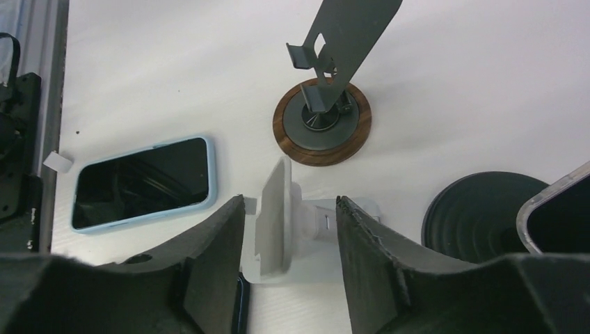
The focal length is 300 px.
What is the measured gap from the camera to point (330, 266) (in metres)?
0.23

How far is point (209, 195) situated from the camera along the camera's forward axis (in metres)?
0.27

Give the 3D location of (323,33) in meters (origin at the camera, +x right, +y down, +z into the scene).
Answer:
(0.022, -0.097, 0.215)

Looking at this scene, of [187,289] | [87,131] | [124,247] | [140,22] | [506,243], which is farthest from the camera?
[140,22]

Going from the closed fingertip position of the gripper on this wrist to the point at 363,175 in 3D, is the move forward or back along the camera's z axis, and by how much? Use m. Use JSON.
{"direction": "forward", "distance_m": 0.112}

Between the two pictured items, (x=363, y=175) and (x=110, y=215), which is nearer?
(x=363, y=175)

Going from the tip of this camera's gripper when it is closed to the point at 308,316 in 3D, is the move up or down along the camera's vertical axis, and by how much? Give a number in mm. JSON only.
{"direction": "down", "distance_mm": 98}

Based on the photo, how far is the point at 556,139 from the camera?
0.789 ft

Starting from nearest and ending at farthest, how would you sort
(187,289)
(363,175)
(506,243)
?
(187,289) → (506,243) → (363,175)

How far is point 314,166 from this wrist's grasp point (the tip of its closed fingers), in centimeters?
12.8

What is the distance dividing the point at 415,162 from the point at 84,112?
1.231ft

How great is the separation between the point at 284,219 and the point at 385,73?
0.21m

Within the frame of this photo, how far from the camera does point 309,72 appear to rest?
0.31 metres

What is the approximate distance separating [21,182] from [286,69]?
0.31 m

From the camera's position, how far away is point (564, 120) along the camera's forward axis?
24.5 centimetres

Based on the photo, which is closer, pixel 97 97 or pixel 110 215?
pixel 110 215

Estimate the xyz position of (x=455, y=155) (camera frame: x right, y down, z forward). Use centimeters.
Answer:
(13.7, -1.1, 25.2)

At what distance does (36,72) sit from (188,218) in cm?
32.8

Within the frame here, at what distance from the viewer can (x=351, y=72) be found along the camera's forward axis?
0.19 metres

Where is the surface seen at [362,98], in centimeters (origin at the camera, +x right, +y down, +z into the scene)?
(6.5, -6.5, 28.2)

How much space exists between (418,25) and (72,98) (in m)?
0.41

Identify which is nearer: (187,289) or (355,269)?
(187,289)

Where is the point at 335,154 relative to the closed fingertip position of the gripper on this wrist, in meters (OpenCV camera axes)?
(0.039, -0.029, 0.120)

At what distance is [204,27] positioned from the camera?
1.210 feet

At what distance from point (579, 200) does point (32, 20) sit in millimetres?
642

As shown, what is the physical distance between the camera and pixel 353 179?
0.860ft

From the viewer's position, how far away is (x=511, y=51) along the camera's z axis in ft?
0.91
